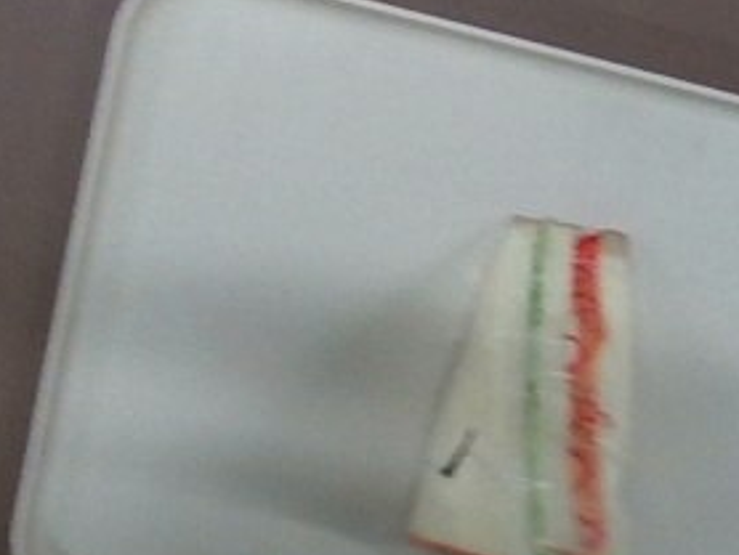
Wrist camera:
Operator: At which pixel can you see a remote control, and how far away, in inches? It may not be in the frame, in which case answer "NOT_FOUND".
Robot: NOT_FOUND
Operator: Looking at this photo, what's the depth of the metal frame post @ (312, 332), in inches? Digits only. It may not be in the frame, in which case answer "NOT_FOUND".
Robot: NOT_FOUND
